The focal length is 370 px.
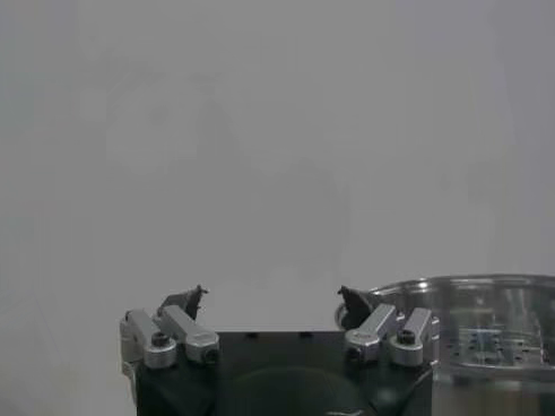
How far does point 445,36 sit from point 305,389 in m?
0.724

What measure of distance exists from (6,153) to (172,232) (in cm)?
31.2

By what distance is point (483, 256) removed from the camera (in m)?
0.719

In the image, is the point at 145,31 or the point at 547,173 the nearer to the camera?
the point at 145,31

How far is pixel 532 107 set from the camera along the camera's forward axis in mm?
712

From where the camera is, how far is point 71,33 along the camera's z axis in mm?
599

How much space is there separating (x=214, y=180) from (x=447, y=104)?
0.442 meters

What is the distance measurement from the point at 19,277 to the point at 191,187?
0.341 meters

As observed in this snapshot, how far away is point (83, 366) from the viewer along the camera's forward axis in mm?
647

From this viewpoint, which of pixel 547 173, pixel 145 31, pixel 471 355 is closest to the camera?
pixel 471 355

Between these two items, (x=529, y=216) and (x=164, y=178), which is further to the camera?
(x=529, y=216)

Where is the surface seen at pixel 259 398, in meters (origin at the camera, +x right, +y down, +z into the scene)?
(-0.006, 0.066, 0.128)

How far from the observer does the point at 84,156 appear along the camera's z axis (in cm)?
61.7

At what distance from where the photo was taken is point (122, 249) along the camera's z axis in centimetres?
63.8

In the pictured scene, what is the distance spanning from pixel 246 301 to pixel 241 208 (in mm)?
169

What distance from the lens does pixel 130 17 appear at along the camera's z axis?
0.610 meters

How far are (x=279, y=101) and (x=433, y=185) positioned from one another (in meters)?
0.320

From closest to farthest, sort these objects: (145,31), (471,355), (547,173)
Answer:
(471,355) → (145,31) → (547,173)

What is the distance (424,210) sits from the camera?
700 mm

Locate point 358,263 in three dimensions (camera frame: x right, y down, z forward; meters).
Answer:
(0.148, 0.102, 0.693)

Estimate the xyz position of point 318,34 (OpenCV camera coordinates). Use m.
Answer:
(0.070, -0.302, 0.654)

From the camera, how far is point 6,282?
0.616 meters

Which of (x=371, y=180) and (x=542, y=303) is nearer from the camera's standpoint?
(x=542, y=303)
